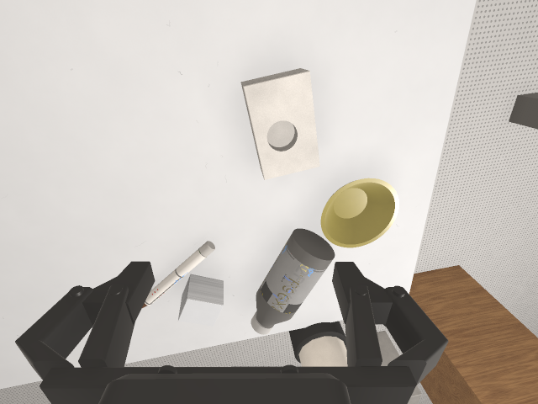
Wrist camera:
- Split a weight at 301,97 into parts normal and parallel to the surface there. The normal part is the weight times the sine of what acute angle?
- Approximately 90°
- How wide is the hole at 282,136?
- Approximately 0.03 metres
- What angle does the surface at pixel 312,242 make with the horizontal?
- Approximately 90°
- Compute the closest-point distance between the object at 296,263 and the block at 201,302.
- Approximately 0.04 metres
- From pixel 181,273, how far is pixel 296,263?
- Approximately 0.14 metres
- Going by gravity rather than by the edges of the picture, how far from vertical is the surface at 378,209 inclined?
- Approximately 38°
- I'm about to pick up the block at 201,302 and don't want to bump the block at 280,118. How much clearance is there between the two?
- Approximately 0.17 metres
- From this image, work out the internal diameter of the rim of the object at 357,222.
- Approximately 0.08 metres
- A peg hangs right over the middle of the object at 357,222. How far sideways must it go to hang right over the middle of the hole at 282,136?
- Approximately 0.13 metres
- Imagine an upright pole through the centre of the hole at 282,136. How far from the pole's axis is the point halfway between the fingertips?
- Approximately 0.05 metres
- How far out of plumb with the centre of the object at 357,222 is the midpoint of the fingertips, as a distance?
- Approximately 0.16 metres
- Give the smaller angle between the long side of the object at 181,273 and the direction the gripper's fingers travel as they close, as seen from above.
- Approximately 42°
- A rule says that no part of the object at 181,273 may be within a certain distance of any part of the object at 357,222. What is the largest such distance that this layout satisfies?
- Approximately 0.13 metres
